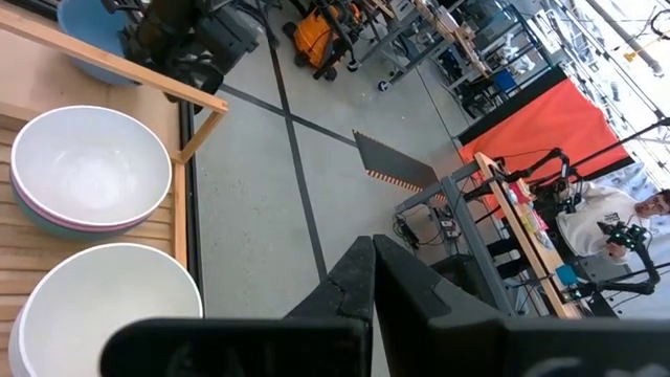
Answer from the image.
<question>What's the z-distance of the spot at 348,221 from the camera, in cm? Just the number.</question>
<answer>228.8</answer>
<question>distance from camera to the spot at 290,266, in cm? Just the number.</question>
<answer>174.7</answer>
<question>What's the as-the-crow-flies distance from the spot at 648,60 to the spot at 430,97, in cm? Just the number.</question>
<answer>266.9</answer>
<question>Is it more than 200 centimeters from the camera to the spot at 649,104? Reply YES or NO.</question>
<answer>YES.</answer>
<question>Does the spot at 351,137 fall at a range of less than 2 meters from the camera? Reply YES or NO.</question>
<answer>NO.</answer>
